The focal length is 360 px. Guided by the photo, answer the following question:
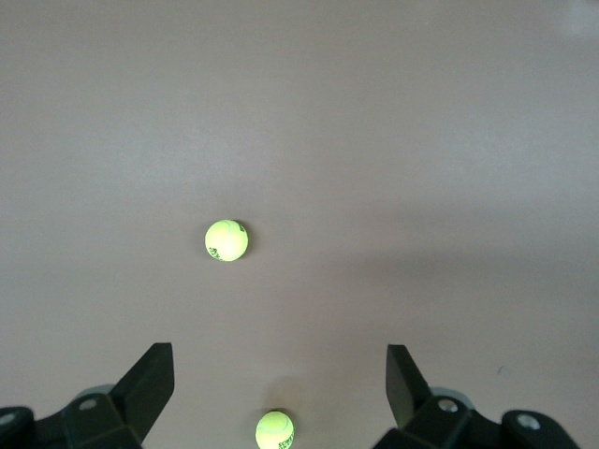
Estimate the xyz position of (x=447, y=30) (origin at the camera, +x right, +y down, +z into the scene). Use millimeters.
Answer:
(235, -320, 580)

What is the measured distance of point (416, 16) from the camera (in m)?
0.578

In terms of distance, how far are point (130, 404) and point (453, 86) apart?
635 millimetres

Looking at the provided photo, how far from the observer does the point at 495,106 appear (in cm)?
59.6

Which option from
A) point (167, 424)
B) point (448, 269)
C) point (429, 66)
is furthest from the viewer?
point (167, 424)

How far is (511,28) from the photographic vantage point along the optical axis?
57.9 cm

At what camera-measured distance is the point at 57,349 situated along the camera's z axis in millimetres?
659

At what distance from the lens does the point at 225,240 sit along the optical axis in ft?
1.909

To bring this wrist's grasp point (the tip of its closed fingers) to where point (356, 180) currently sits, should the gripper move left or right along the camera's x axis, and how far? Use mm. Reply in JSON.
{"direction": "right", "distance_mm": 101}

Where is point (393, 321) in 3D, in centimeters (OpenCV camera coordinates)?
(16.3, 16.6, 64.8)

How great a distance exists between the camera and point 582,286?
2.092ft

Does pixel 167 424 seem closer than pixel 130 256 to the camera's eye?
No

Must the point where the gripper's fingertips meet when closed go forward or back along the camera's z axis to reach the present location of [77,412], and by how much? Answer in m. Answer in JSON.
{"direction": "back", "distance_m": 0.063}

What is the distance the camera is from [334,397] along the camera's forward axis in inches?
26.34

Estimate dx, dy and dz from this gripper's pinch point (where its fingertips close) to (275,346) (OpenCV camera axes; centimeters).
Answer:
(-3.8, 15.2, 49.2)

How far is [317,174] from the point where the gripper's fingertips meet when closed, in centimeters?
47.6

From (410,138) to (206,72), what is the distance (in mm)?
354

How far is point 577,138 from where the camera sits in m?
0.603

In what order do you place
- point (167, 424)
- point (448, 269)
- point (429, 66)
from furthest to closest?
point (167, 424) > point (448, 269) > point (429, 66)

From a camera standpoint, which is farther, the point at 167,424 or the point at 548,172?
the point at 167,424

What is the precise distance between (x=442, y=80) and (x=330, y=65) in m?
0.184

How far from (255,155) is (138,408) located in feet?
1.716

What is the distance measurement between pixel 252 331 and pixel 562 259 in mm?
562

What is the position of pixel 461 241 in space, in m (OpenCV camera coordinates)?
(0.277, 0.023, 0.628)

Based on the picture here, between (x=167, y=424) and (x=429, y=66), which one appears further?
(x=167, y=424)

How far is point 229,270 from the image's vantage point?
25.09 inches

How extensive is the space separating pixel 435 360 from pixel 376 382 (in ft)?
0.375
